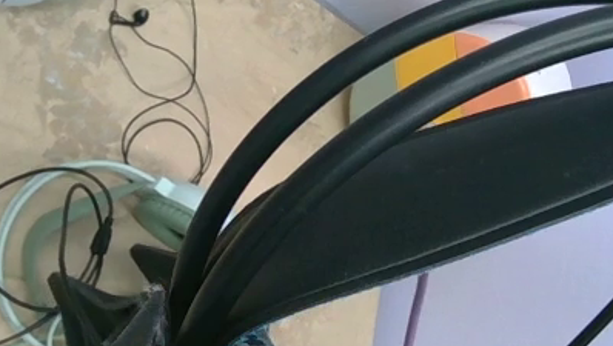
The spot at pixel [462, 176] is less than 76 mm from camera, true? -> no
From where the camera is, is the spot at pixel [438, 153] the more distant one compared to the spot at pixel [393, 345]? -> no
Is the spot at pixel [134, 217] farther from the camera than the spot at pixel [160, 306]? -> yes
